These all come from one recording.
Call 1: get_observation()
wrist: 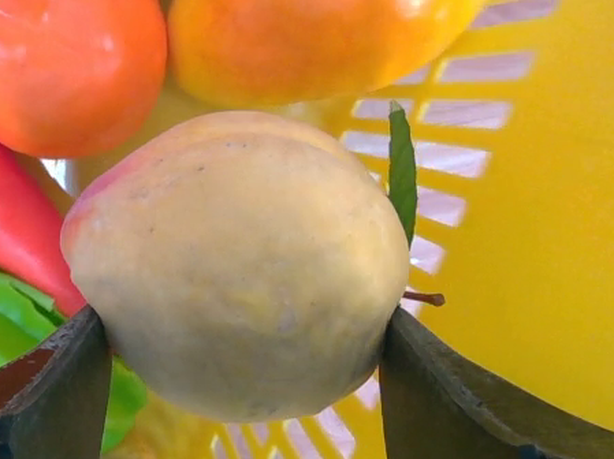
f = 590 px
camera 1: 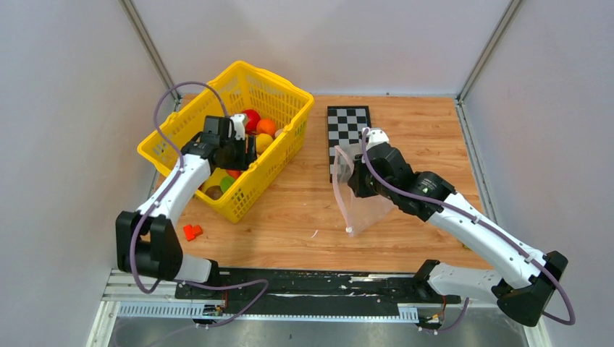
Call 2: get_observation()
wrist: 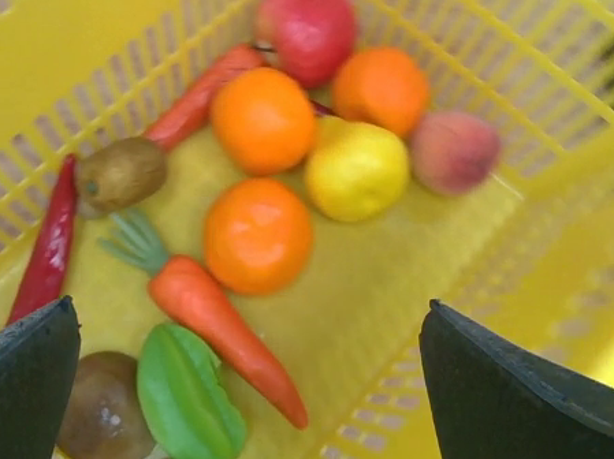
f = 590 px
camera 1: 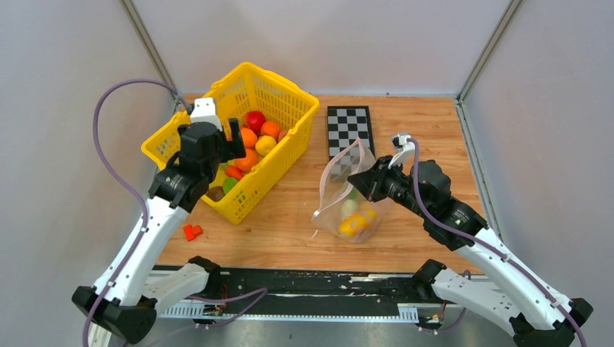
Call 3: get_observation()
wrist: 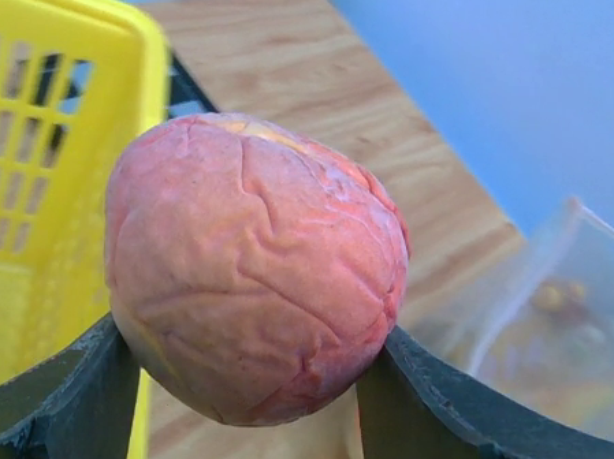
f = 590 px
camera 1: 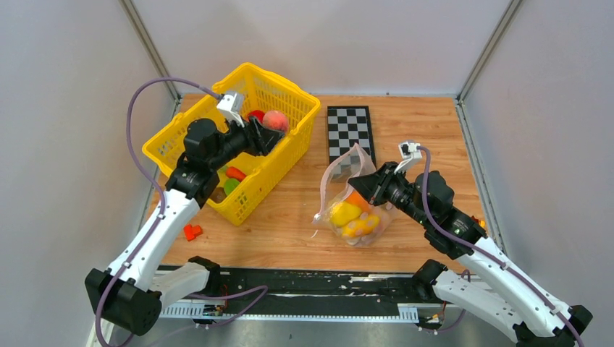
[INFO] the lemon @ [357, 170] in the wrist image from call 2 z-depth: 0.401 metres
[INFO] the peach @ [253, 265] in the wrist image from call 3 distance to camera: 0.100 metres
